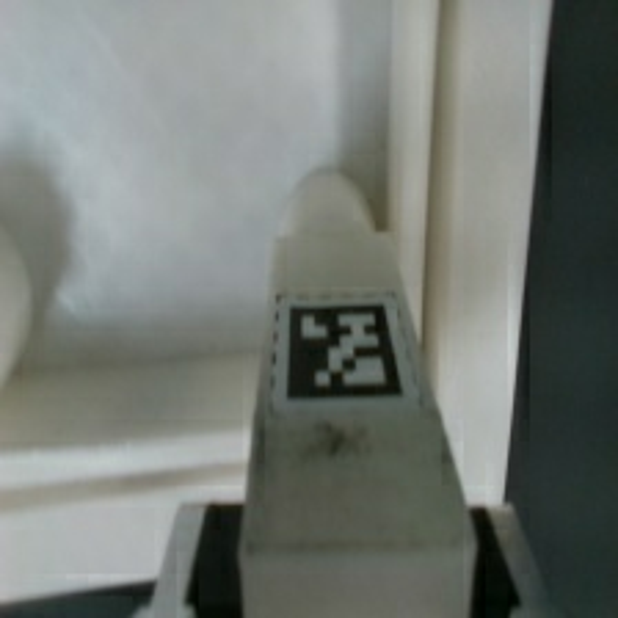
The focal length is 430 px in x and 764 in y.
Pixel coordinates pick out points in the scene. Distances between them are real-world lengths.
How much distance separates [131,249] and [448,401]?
10.4 cm

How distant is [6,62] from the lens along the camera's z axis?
12.5 cm

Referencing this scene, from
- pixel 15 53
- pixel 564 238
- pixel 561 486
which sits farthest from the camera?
pixel 561 486

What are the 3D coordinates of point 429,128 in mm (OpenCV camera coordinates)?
(30, -26, 112)

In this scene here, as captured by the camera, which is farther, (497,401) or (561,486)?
(561,486)

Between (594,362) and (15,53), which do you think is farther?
(594,362)

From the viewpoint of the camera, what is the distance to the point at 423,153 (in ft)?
0.374

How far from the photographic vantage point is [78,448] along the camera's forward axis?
0.451ft

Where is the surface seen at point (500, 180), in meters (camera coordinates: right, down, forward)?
(0.048, -0.018, 0.113)

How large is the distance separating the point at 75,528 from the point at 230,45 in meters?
0.100

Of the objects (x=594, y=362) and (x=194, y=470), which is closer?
(x=194, y=470)

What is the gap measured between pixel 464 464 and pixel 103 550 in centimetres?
11.8

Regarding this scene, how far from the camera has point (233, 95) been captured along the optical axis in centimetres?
13.0

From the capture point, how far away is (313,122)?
13.2 cm

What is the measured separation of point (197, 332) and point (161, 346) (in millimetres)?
13

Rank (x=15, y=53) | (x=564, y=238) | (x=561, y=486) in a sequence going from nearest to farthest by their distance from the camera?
(x=15, y=53) → (x=564, y=238) → (x=561, y=486)

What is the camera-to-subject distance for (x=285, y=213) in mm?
138

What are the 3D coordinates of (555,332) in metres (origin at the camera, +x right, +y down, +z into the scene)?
(0.086, 0.006, 0.155)

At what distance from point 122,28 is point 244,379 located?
0.228 ft

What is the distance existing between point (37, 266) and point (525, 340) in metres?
0.167

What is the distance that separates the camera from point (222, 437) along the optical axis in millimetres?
135

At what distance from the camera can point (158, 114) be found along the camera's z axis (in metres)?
0.131

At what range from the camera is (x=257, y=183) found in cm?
13.7
